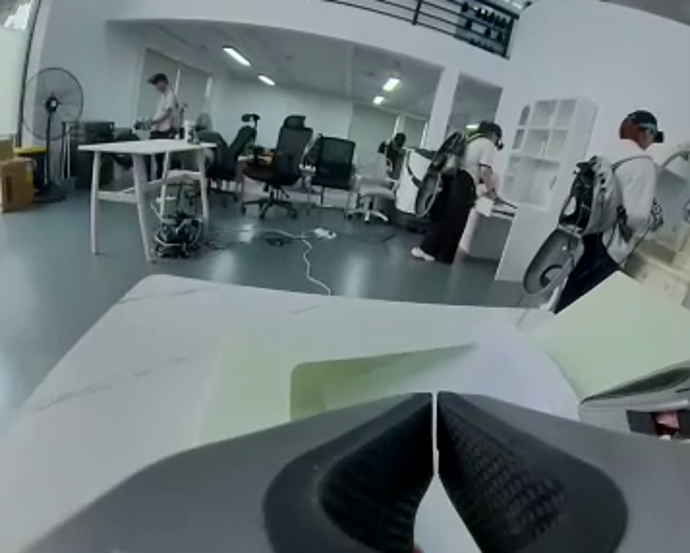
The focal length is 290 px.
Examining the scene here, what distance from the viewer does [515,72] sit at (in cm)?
352.6

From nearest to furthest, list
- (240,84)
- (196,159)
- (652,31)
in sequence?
(652,31) < (196,159) < (240,84)

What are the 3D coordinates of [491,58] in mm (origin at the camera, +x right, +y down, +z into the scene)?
(2299, -3780, 3800)

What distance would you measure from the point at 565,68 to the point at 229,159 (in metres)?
4.58

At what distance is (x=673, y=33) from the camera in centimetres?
98.1

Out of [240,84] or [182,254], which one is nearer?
[182,254]

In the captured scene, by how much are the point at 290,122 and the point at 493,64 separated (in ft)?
11.75

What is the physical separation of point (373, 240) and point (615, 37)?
12.030 feet

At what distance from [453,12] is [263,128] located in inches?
203.84

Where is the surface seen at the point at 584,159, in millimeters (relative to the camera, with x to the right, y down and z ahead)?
(2450, -1238, 2239)

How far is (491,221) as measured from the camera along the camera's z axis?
3.32m

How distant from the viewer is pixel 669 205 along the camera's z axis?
1321 mm

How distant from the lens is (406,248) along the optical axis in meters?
3.38

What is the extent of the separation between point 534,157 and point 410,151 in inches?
69.05

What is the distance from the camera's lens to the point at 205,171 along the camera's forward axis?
352.9 centimetres

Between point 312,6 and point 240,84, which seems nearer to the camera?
point 312,6

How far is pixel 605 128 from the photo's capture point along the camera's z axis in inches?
76.33

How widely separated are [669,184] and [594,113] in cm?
123.8

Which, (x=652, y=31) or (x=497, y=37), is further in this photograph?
(x=497, y=37)

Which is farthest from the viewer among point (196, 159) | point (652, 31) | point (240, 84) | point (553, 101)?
point (240, 84)

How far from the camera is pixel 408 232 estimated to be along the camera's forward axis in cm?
396.5

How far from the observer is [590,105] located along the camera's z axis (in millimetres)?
2000

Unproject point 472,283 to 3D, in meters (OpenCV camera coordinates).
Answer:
(1.227, 0.081, 2.674)
